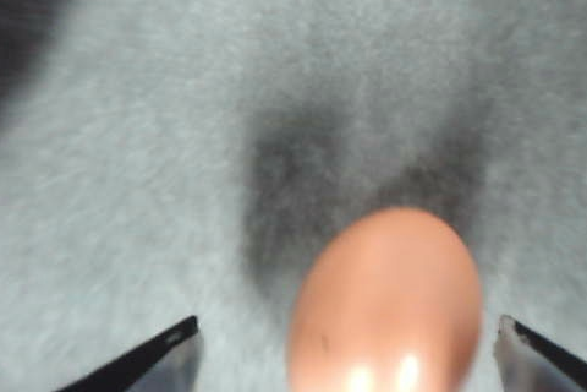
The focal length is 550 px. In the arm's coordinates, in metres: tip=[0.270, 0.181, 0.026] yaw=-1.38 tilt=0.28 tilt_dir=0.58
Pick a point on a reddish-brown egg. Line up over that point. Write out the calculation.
Reddish-brown egg: pixel (387, 331)
Spot straight below the gripper: (350, 330)
Offset right in the image ~ 0.011 m
Offset up in the image ~ 0.007 m
Image right, in the arm's axes = (cos(yaw), sin(yaw)) = (cos(-1.38), sin(-1.38)) = (0.190, -0.982)
Image up, in the arm's axes = (-sin(yaw), cos(yaw)) = (0.982, 0.190)
Move = offset right * image right + offset up * image up = 0.011 * (0.190, -0.982) + 0.007 * (0.982, 0.190) = (0.009, -0.009) m
New position = tip + move = (0.270, 0.181) + (0.009, -0.009) = (0.279, 0.172) m
Distance to move = sqrt(0.009**2 + (-0.009)**2) = 0.013 m
Lined up before moving (within 0.02 m)? 0.013 < 0.02, so yes
